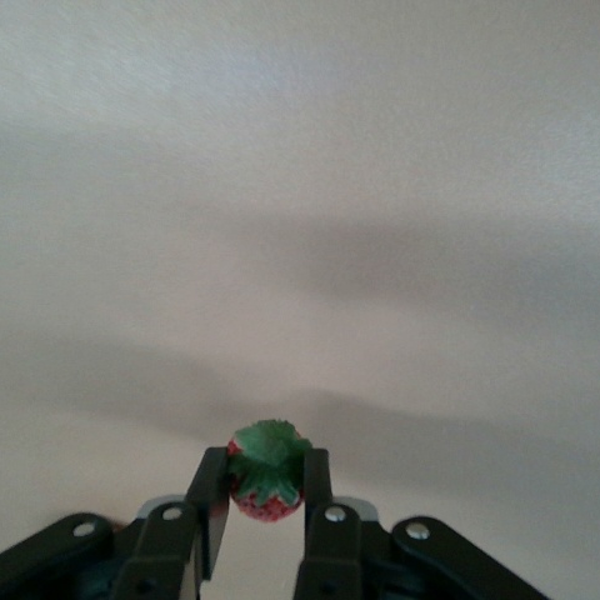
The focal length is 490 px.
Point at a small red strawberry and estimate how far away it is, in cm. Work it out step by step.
Pixel: (265, 450)
Opposite edges: (269, 420), (269, 521)
Size in pixels = 521 - 420 = 101 px
Actual size: about 3.0 cm
Depth = focal length * actual size / size in pixels = 490 * 3.0 / 101 = 14.6 cm
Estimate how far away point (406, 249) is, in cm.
18.6
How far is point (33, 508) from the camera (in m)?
0.23
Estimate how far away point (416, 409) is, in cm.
20.2
